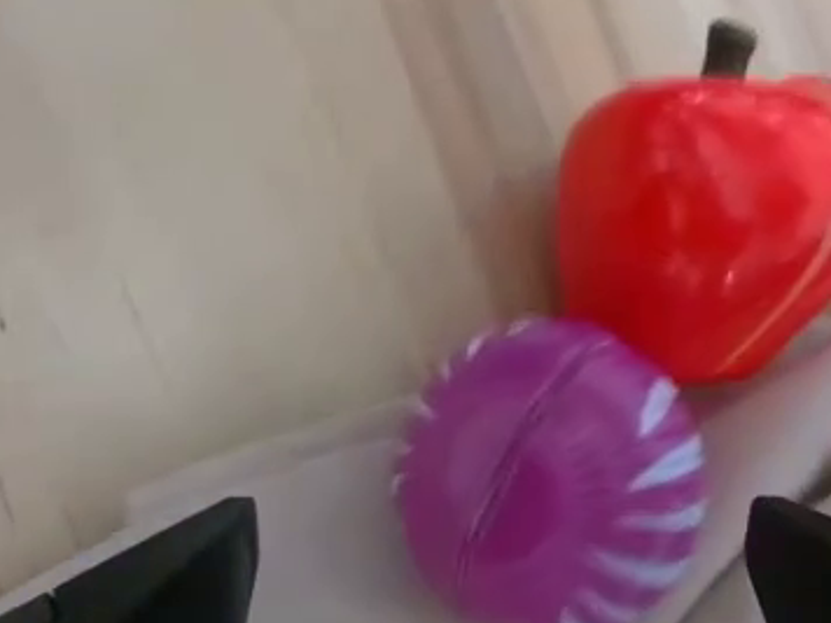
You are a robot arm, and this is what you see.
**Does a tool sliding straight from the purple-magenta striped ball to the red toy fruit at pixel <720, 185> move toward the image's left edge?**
no

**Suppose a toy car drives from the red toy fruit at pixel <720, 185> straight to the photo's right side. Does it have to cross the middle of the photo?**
no

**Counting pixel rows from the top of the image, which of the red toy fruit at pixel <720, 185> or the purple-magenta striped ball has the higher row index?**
the purple-magenta striped ball

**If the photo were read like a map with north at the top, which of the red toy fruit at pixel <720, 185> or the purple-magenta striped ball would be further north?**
the red toy fruit

